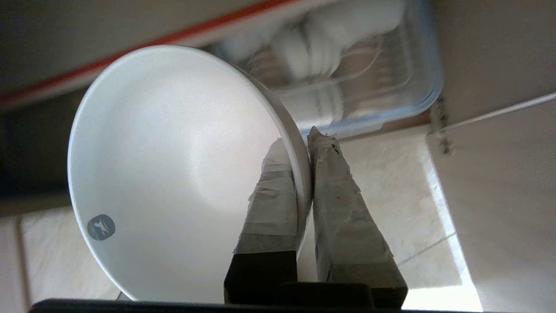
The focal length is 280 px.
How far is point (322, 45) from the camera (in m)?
0.411
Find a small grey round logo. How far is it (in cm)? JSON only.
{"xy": [101, 227], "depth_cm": 14.0}
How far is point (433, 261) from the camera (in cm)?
62.9
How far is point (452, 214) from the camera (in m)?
0.548
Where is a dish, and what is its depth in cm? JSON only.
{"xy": [174, 131], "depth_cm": 15.6}
